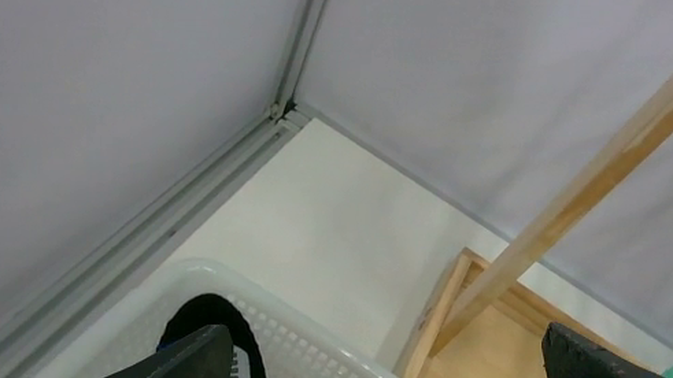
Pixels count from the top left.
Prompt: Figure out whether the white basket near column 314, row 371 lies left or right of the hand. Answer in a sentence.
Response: In this image, the white basket near column 314, row 371 sits on the gripper's left.

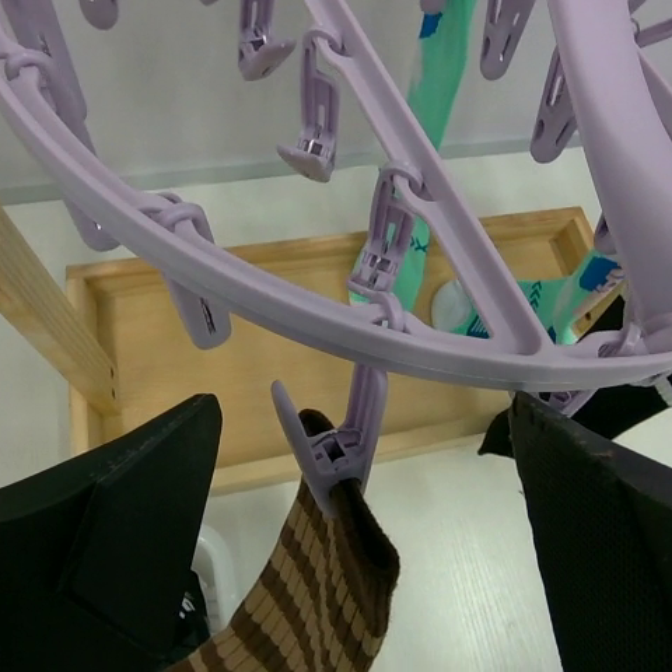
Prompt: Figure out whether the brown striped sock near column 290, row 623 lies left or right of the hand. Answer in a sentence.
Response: In this image, the brown striped sock near column 290, row 623 sits on the gripper's left.

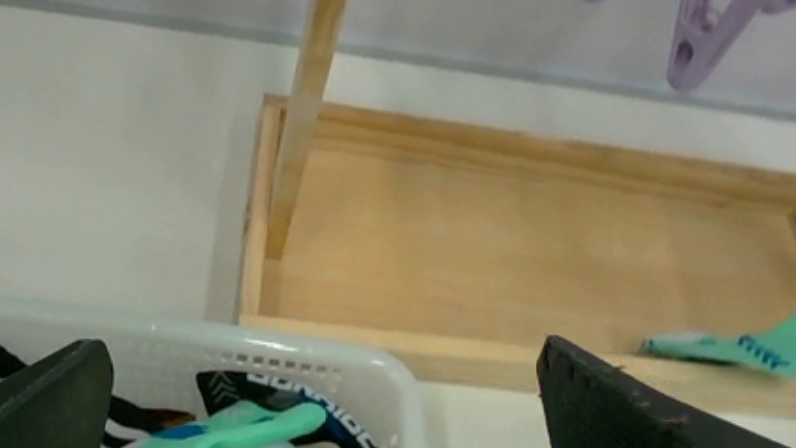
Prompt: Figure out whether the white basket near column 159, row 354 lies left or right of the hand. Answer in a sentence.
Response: In this image, the white basket near column 159, row 354 sits on the gripper's left.

